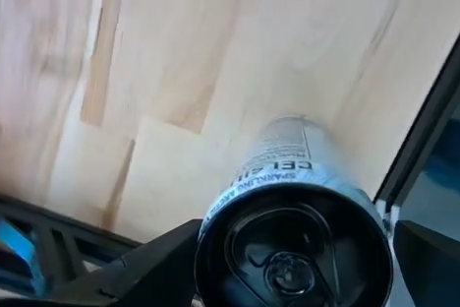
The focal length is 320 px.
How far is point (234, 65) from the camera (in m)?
0.217
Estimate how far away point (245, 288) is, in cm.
9.9
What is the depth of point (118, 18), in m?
0.210
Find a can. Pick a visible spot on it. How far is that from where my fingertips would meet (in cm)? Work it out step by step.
Where the fingertips would meet: pixel (303, 235), depth: about 11.0 cm
Can: pixel (295, 257), depth: about 9.5 cm
Ahead = object depth - fingertip depth = 9.5 - 11.0 = -1.5 cm
Right of the fingertips: about -0.4 cm
Down from the fingertips: about 0.4 cm
Distance = sqrt(ahead^2 + right^2 + down^2) = sqrt((-1.5)^2 + (-0.4)^2 + 0.4^2) = 1.6 cm
